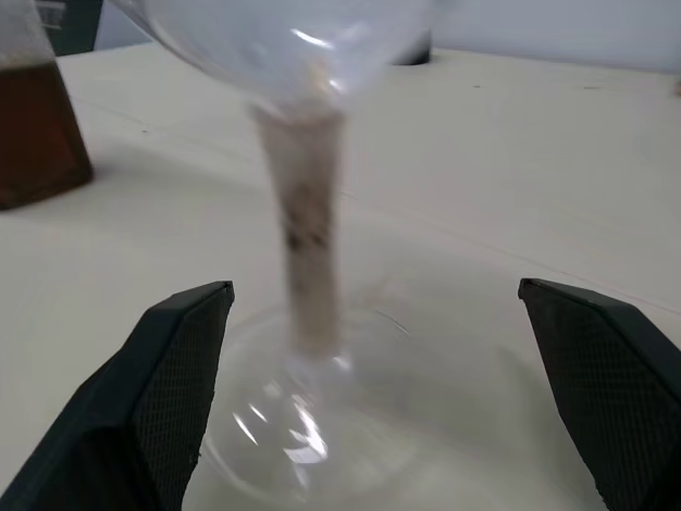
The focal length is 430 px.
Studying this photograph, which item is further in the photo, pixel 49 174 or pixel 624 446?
pixel 49 174

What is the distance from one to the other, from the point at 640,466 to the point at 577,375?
0.02 metres

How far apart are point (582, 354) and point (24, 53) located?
278 millimetres

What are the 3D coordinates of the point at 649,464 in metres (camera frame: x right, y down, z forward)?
(0.044, 0.030, 0.062)

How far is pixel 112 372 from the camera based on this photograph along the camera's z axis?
0.202ft

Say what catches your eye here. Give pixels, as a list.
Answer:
- stem (305, 244)

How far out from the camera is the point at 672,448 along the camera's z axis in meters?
0.06

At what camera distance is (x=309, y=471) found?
117 millimetres

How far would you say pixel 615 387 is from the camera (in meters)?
0.07

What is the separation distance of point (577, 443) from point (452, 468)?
0.146 ft

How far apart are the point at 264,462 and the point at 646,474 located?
0.09 meters

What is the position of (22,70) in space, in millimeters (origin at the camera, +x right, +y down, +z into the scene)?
(-165, -96, 221)

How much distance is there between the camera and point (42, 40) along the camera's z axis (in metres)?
0.22

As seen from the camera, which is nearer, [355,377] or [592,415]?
[592,415]

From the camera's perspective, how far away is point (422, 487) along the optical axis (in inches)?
4.42

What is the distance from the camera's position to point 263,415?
0.13 metres

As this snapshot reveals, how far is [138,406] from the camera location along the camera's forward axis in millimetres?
57

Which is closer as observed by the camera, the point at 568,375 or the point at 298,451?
the point at 568,375
